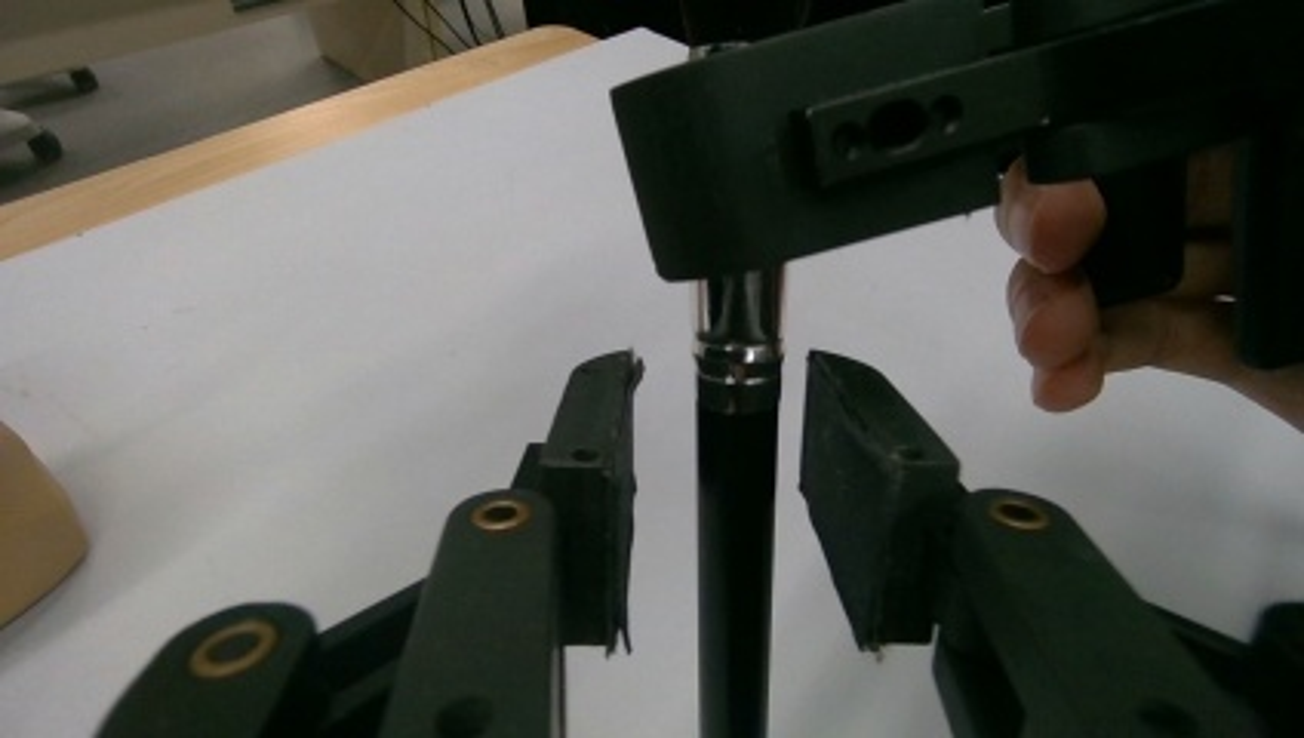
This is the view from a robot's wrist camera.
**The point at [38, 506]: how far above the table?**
2.9 centimetres.

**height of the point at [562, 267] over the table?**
0.0 centimetres.

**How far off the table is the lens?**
20.5 centimetres.

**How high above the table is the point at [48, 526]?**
2.2 centimetres.

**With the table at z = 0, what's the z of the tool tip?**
11.7 centimetres.

